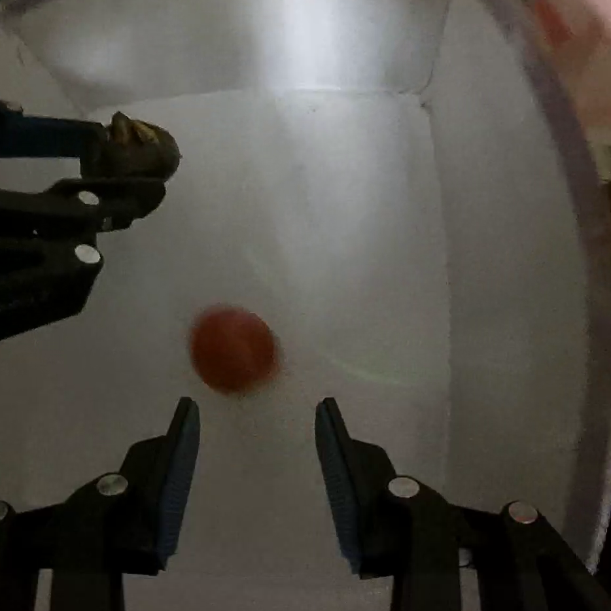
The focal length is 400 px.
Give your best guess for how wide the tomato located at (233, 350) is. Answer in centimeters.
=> 4.9 cm
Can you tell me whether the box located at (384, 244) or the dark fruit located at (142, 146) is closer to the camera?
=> the dark fruit
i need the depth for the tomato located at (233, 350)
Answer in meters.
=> 0.216 m
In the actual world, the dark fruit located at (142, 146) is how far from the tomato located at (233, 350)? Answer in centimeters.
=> 11.7 cm
